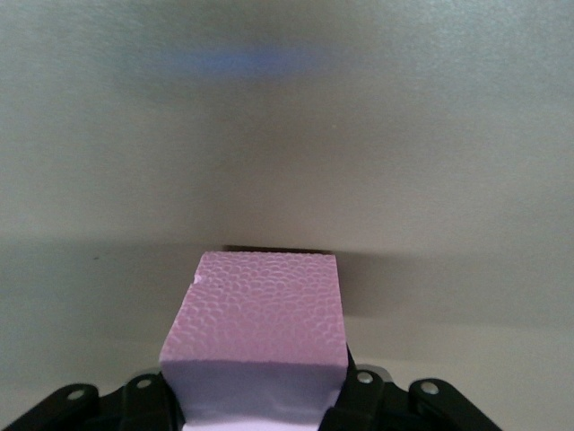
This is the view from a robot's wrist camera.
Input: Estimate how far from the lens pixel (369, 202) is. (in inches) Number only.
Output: 5.8
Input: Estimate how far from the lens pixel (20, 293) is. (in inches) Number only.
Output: 8.0
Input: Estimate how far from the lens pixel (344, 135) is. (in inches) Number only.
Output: 5.3
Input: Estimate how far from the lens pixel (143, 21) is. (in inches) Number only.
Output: 4.9
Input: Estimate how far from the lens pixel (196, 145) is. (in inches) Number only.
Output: 5.7
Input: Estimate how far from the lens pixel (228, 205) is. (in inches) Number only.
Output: 6.2
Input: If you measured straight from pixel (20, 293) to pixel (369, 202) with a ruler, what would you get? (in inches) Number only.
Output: 8.2
